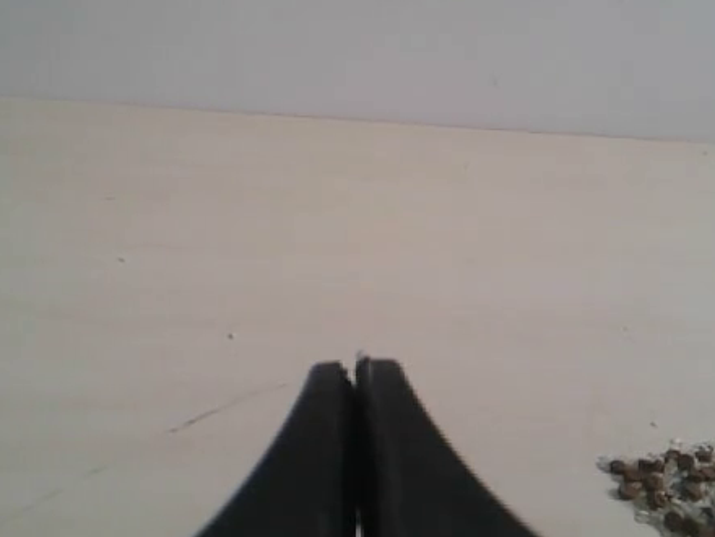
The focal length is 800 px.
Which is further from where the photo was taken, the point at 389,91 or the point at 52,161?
the point at 389,91

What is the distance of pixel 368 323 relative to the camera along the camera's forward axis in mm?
461

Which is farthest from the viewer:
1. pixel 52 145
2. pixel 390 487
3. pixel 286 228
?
pixel 52 145

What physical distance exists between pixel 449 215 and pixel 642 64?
0.26 m

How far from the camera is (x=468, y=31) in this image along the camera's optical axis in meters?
0.66

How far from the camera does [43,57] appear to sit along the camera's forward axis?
62.9 centimetres

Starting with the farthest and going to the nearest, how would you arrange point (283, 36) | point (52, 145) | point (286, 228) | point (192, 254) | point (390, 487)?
point (283, 36) → point (52, 145) → point (286, 228) → point (192, 254) → point (390, 487)

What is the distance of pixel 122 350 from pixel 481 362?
192 millimetres

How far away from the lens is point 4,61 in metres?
0.63

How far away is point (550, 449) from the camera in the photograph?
39.7cm

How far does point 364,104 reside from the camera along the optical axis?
68.7 centimetres

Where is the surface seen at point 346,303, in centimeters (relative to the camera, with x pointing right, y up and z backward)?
(-0.6, -2.0, -47.4)

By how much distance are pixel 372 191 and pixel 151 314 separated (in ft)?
0.69

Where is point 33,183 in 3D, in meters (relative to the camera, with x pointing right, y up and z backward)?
(-0.221, 0.058, -0.541)

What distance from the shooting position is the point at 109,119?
2.082 feet

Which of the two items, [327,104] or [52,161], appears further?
[327,104]

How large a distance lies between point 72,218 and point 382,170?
9.25 inches

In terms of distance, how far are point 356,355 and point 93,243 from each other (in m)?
0.18

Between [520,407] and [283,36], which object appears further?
[283,36]

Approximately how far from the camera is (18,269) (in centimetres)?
46.3

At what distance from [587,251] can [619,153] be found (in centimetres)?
18.4

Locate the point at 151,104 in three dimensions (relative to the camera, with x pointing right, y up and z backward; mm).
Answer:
(-173, 138, -665)

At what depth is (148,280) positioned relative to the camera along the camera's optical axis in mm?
468
